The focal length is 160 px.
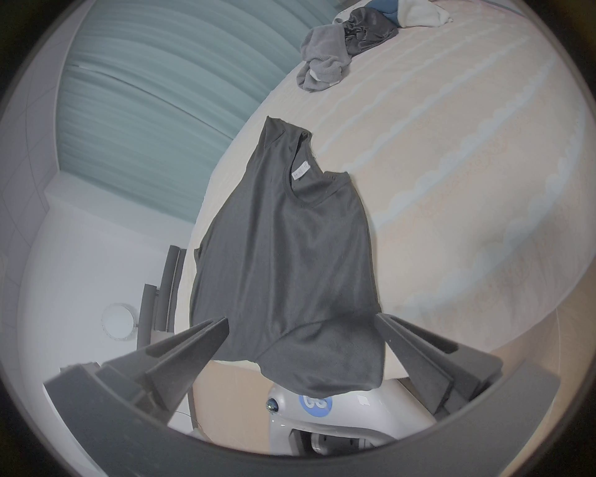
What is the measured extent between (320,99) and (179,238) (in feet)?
8.630

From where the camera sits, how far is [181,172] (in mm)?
1591

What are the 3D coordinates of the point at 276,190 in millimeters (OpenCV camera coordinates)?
(-36, -83, 268)

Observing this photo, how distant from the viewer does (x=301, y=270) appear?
0.586ft

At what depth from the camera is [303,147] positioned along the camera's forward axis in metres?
0.259

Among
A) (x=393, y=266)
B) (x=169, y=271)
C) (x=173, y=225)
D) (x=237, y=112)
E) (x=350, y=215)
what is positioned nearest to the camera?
(x=393, y=266)

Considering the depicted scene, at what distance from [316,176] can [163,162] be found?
214.2cm

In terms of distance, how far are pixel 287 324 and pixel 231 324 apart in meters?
0.160

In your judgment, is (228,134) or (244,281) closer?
(244,281)

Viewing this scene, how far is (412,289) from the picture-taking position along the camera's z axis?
0.324ft

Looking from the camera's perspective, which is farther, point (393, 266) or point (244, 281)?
point (244, 281)

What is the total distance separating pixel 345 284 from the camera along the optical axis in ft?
0.438

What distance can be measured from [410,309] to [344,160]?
0.176m

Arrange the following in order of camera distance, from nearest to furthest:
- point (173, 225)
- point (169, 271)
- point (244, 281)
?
point (244, 281) < point (169, 271) < point (173, 225)

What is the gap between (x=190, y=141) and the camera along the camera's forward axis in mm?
1315

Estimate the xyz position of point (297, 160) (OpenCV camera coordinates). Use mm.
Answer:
(-1, -133, 255)

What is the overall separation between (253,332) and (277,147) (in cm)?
36.9

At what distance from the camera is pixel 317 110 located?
280 mm

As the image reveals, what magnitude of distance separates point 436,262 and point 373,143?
145mm

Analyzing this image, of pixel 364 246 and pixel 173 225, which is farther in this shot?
pixel 173 225

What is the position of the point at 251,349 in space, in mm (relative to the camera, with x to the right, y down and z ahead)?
(-67, 161, 201)

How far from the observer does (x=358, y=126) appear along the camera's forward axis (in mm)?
184

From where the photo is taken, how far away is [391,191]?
132 millimetres
